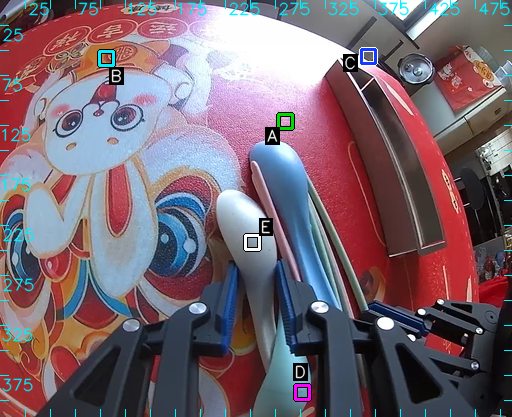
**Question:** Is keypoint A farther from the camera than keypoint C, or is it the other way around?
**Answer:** keypoint C

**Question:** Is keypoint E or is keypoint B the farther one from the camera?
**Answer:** keypoint B

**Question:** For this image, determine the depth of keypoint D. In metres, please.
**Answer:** 0.091

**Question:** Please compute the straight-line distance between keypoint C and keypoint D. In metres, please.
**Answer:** 1.763

